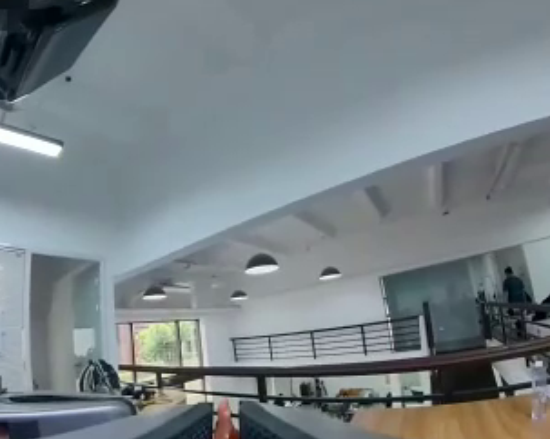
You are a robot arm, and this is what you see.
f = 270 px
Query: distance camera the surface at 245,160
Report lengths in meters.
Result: 2.13 m.
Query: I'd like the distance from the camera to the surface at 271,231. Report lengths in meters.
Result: 5.48 m.
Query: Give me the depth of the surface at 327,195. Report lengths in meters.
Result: 1.75 m.
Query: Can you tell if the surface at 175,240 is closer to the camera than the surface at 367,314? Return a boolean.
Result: True
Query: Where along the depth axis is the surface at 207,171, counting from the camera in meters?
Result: 2.34 m.
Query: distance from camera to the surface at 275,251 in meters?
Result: 6.27 m.
